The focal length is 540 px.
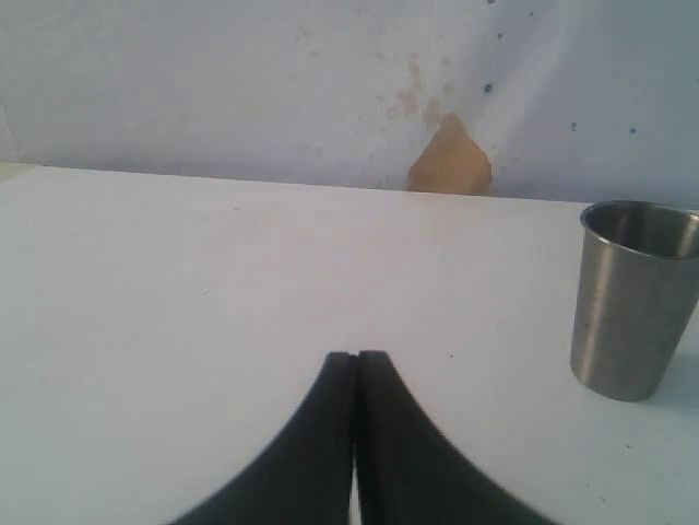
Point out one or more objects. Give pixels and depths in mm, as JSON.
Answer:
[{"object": "tumbler", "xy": [634, 299], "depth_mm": 326}]

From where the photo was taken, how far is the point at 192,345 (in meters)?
0.41

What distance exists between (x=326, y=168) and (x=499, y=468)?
494 millimetres

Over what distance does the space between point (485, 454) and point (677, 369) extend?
179 millimetres

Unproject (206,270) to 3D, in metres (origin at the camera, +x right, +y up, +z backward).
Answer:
(-0.133, -0.030, -0.507)

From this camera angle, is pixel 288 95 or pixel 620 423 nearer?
pixel 620 423

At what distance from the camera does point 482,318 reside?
44.9 centimetres

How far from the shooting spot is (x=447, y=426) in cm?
33.8

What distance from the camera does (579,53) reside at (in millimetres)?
632

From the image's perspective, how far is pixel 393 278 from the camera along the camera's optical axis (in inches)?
19.85

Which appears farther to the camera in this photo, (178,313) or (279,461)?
(178,313)

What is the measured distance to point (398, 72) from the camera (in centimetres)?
66.2

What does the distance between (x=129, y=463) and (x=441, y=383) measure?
0.20m

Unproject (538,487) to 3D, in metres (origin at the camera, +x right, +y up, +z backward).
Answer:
(0.105, -0.137, -0.299)

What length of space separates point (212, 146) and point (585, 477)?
594 millimetres

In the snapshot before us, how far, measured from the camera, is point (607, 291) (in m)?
0.34

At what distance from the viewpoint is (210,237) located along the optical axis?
0.57 metres

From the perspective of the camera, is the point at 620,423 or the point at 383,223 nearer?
the point at 620,423
